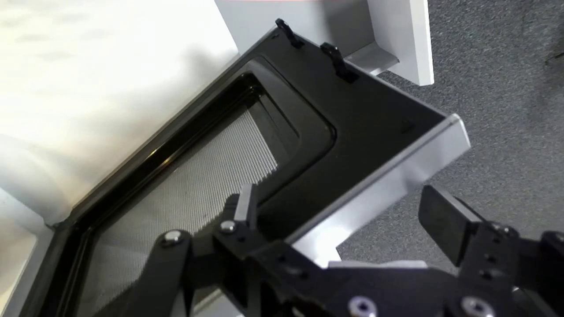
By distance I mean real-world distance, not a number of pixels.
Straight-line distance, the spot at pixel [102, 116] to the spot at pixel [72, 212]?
5.0 inches

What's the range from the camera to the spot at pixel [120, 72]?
12.3 inches

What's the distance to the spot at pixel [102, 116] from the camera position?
13.1 inches

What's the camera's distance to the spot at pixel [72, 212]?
14.2 inches

